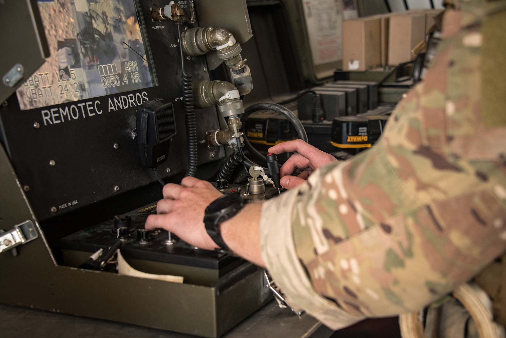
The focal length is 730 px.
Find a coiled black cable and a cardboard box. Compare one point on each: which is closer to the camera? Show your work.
Coiled black cable: pixel (188, 115), depth ~ 122.8 cm
Cardboard box: pixel (361, 43), depth ~ 196.0 cm
Compare the depths: 122.8 < 196.0
Answer: coiled black cable
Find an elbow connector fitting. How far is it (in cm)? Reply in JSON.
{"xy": [222, 50], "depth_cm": 122.2}
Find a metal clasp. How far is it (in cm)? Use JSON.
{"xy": [279, 295], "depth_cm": 97.9}
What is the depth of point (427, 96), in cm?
77.4
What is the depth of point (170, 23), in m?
1.233
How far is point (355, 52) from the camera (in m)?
1.996
